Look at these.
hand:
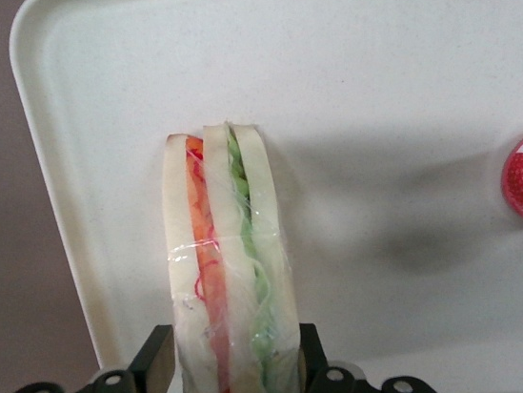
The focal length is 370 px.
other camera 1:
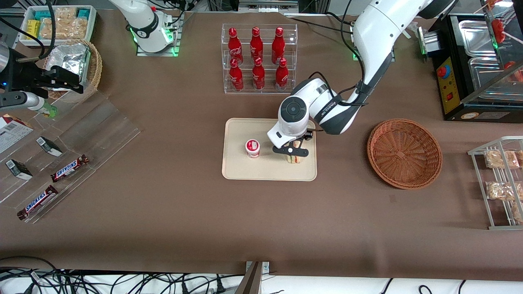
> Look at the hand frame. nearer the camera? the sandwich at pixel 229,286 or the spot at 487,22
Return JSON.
{"estimate": "sandwich at pixel 229,286"}
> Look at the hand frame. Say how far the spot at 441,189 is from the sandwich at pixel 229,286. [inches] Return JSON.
{"estimate_in": 4.8}
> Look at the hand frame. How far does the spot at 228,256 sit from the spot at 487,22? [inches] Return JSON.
{"estimate_in": 6.0}
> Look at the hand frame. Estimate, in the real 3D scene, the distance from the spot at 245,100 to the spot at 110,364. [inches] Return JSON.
{"estimate_in": 6.9}
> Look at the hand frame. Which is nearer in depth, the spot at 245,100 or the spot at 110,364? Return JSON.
{"estimate": "spot at 245,100"}
